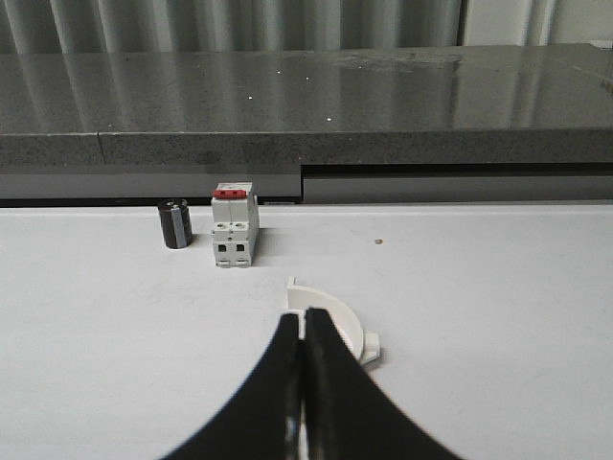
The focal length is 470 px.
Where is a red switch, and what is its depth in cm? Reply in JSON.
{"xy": [235, 226], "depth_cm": 44.9}
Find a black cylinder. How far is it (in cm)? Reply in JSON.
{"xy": [175, 222], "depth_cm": 48.3}
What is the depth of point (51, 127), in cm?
56.1
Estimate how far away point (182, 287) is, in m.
0.440
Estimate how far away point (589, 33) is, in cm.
105.4
